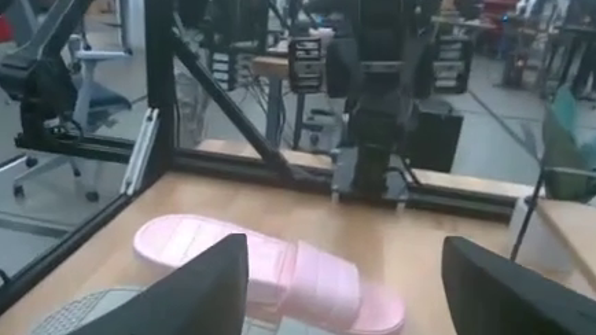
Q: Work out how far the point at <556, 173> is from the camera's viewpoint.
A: Roughly 20.4 inches.
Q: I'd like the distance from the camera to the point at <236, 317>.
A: The depth is 3.8 inches.
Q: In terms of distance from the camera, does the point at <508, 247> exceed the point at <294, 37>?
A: yes
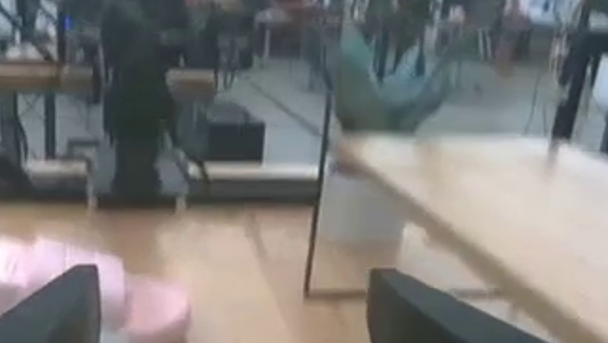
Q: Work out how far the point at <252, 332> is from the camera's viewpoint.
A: Roughly 19.4 inches.
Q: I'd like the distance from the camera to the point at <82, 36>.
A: The depth is 22.2 inches.
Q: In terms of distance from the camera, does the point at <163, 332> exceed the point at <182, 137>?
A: no
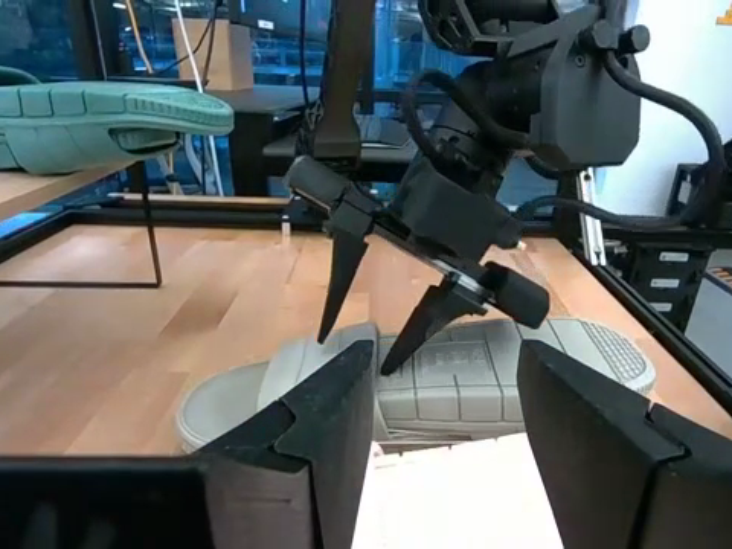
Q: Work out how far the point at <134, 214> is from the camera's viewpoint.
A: Roughly 30.1 inches.
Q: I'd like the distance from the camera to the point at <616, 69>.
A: The depth is 9.8 inches.
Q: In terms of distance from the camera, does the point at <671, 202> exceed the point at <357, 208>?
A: yes
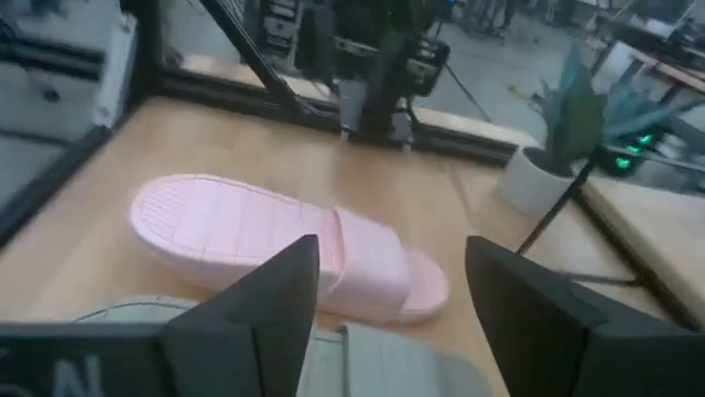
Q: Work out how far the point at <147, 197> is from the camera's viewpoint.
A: Roughly 11.3 inches.
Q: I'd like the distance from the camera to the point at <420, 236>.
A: The depth is 17.7 inches.
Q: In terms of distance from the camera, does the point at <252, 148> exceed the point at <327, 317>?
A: yes
